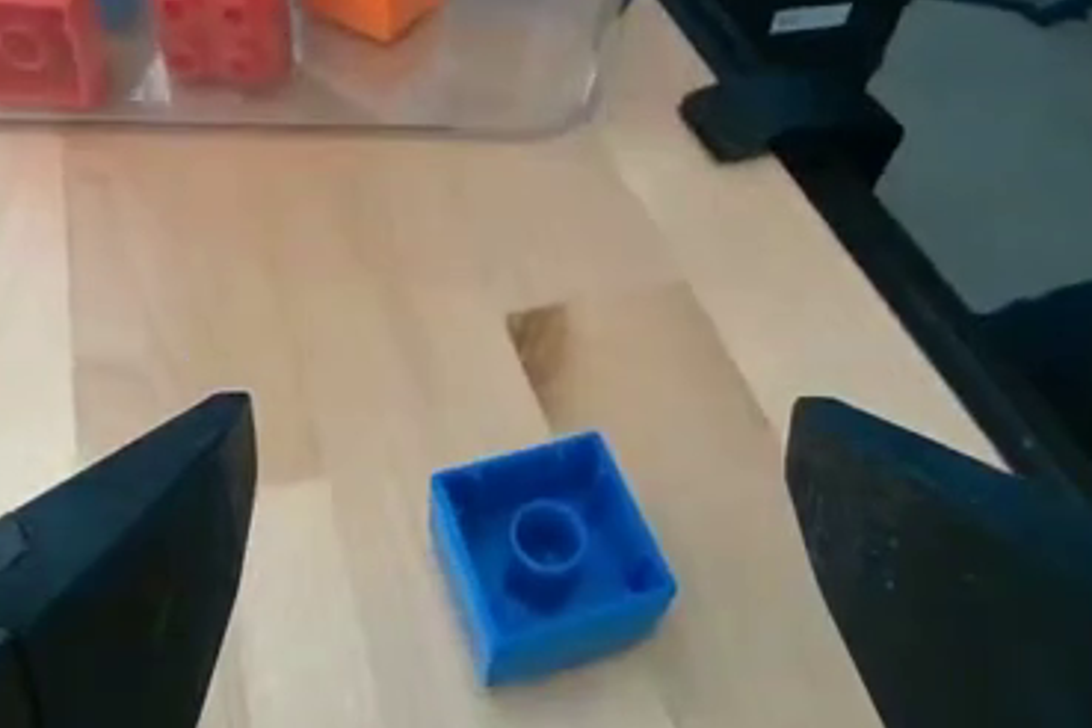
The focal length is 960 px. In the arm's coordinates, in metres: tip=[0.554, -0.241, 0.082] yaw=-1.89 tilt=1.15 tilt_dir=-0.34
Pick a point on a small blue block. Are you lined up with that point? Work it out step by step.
Small blue block: at (551, 551)
Going straight down, the gripper lands at: (468, 718)
Gap right in the picture ≈ 0.014 m
Gap up in the picture ≈ 0.021 m
Picture right, in the arm's axes = (cos(yaw), sin(yaw)) = (cos(-1.89), sin(-1.89)) = (-0.314, -0.949)
Picture up, in the arm's axes = (-sin(yaw), cos(yaw)) = (0.949, -0.314)
Move = gap right × picture right + gap up × picture up = 0.014 × (-0.314, -0.949) + 0.021 × (0.949, -0.314) = (0.016, -0.020) m
Goal = tip + move = (0.554, -0.241) + (0.016, -0.020) = (0.570, -0.261) m
Length of the move = √(0.016² + (-0.020)²) = 0.026 m
Lined up (within 0.02 m)? 0.026 ≥ 0.02, so no
